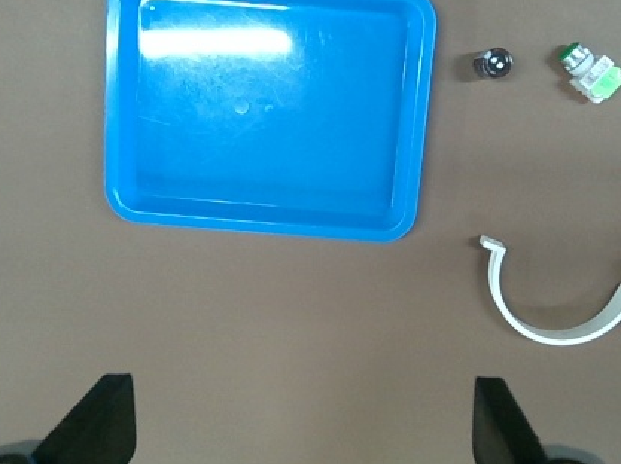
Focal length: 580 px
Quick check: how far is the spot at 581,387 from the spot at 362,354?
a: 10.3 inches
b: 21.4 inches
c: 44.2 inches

a

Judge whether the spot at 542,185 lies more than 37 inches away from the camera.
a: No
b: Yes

a

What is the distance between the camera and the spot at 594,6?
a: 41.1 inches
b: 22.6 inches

b

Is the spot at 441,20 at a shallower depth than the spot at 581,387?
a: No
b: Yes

b

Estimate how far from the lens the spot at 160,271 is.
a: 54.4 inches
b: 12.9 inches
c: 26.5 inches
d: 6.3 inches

c

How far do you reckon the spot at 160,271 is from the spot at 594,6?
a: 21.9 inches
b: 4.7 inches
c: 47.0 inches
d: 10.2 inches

a

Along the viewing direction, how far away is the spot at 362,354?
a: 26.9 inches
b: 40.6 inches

a

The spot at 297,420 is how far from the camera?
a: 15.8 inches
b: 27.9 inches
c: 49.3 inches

b

